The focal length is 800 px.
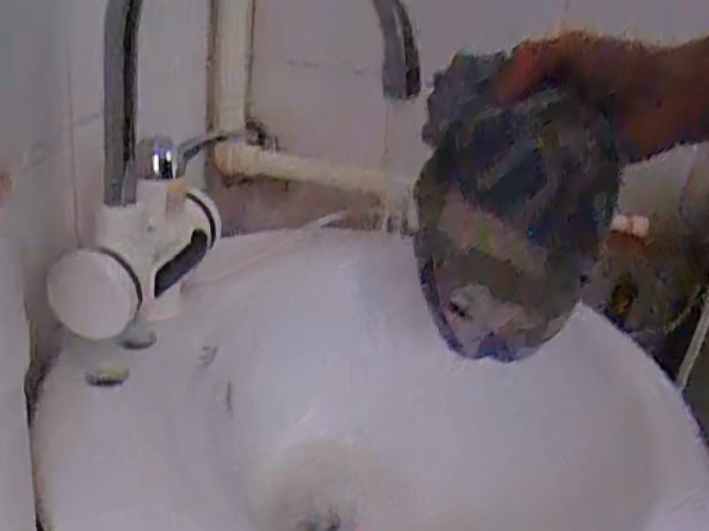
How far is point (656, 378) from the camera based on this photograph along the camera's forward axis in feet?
2.33

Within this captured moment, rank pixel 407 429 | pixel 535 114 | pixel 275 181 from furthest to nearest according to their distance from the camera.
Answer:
pixel 275 181, pixel 407 429, pixel 535 114

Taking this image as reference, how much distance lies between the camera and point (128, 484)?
57.9cm

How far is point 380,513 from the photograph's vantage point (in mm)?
667

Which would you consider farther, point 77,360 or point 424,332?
point 424,332

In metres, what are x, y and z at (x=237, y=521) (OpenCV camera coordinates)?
(-0.092, 0.201, 0.623)

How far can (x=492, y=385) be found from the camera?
27.93 inches

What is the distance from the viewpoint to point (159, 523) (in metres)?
0.59

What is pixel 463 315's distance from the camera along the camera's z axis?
505 millimetres

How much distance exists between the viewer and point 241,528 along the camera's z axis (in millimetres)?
623

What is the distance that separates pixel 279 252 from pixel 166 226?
0.19 m

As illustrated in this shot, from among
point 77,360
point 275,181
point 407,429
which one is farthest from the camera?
point 275,181

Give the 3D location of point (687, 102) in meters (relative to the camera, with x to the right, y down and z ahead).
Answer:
(0.216, -0.106, 0.522)

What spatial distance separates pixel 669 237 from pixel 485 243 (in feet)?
0.95

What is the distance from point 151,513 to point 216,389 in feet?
0.34

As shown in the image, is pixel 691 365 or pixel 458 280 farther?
pixel 691 365

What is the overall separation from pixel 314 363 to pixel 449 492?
166mm

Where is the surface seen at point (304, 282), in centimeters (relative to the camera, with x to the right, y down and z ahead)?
(-4.7, 1.6, 74.0)

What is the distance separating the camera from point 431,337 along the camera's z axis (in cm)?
71.4

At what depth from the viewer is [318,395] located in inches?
25.89

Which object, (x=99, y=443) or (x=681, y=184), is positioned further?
(x=681, y=184)

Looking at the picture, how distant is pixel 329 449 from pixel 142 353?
6.93 inches

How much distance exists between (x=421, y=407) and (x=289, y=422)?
0.12 meters
